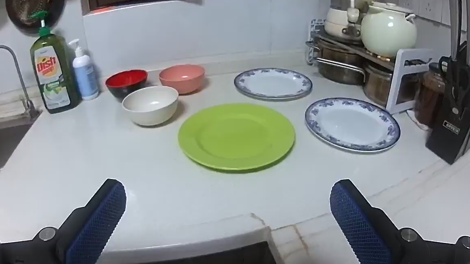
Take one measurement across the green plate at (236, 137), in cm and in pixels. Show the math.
True span ≈ 21.1 cm
Edges: (177, 137), (295, 137)
Apparent span = 295 - 177 = 118 px
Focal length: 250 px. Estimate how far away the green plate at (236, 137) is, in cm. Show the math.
Distance = focal length · true span / apparent span = 250 · 21.1 / 118 = 44.7 cm
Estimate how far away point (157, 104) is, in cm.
56.7
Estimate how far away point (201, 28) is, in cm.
70.4
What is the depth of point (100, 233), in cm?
7.6
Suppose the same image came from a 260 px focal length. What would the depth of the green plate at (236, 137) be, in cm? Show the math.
Distance = focal length · true span / apparent span = 260 · 21.1 / 118 = 46.5 cm
